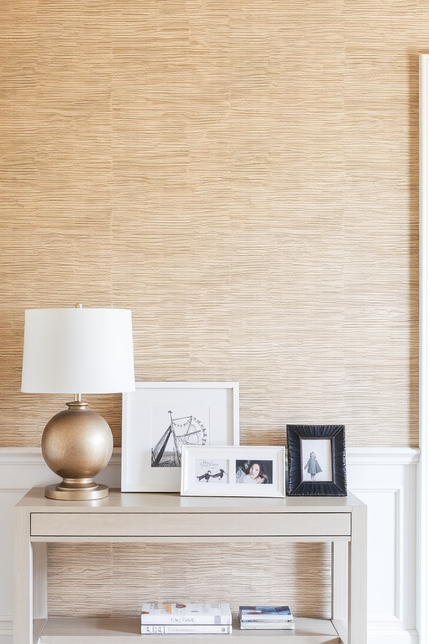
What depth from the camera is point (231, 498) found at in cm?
236

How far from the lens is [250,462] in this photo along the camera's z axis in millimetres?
2393

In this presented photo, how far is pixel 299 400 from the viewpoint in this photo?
266 cm

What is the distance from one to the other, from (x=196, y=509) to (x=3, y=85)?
170cm

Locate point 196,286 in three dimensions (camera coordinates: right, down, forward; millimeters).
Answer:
(-68, -133, 2648)

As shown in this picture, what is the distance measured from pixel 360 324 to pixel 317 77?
0.94 metres

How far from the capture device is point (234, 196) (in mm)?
2658

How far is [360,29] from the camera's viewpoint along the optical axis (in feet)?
8.84

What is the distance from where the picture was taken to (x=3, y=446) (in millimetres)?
2612

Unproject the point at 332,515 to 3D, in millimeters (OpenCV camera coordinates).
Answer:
(376, 618, 2252)

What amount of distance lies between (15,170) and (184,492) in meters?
1.34

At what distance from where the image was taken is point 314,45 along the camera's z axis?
268cm

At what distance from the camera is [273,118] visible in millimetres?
2670

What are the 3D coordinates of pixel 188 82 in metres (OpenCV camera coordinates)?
(-0.10, -0.90, 2.65)

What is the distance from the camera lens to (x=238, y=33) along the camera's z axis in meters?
2.67

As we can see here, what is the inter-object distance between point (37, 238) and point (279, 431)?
1.17 meters

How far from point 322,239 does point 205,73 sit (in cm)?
76

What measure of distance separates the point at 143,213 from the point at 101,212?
0.52 ft
